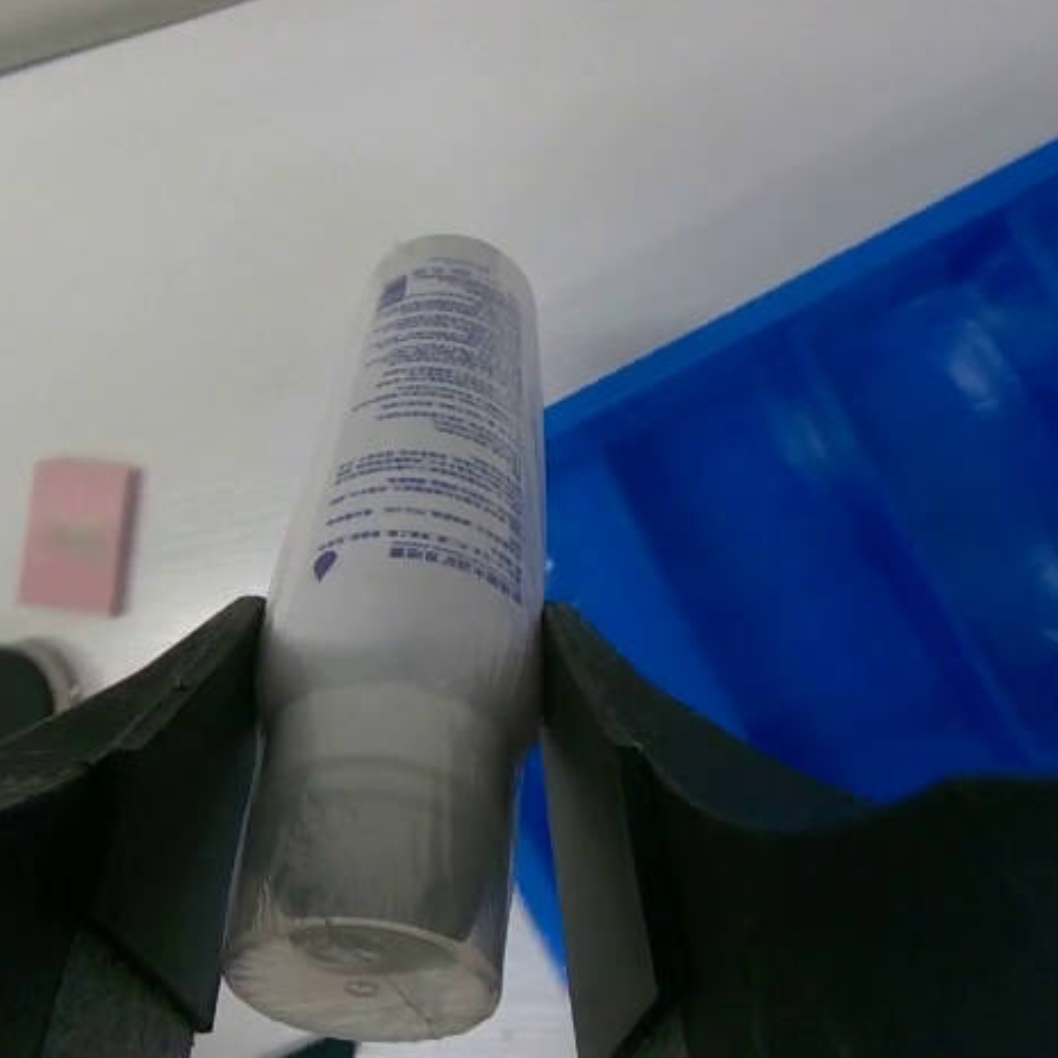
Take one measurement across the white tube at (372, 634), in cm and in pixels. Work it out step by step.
Physical span ≈ 3.9 cm
Edge pixels: (268, 622), (534, 653)
Span in the image = sqrt((534 - 268)^2 + (653 - 622)^2) = 268 px
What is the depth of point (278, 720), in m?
0.118
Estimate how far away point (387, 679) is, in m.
0.115
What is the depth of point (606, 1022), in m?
0.085
